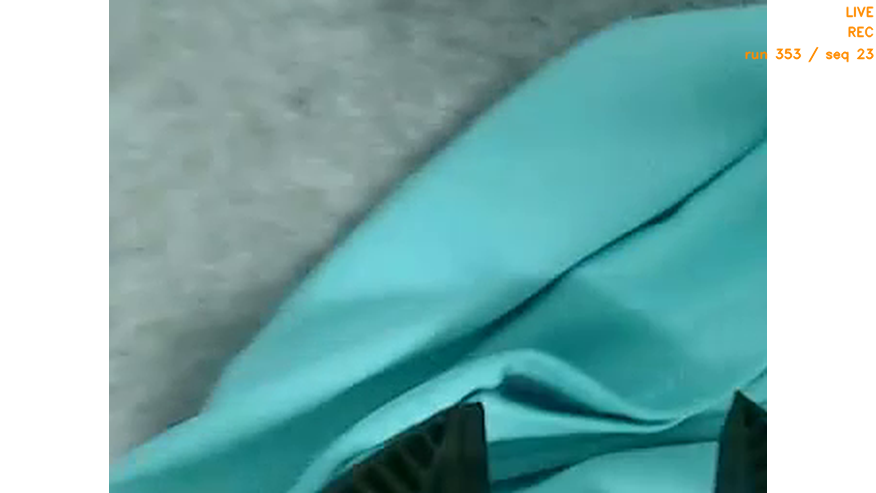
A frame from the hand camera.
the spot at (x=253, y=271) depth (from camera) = 21 centimeters.
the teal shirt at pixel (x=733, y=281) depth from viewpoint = 17 centimeters.
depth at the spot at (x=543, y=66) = 19 centimeters.
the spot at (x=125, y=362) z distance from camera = 21 centimeters.
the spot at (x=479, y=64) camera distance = 19 centimeters.
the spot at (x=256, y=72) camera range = 20 centimeters.
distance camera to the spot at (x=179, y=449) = 19 centimeters.
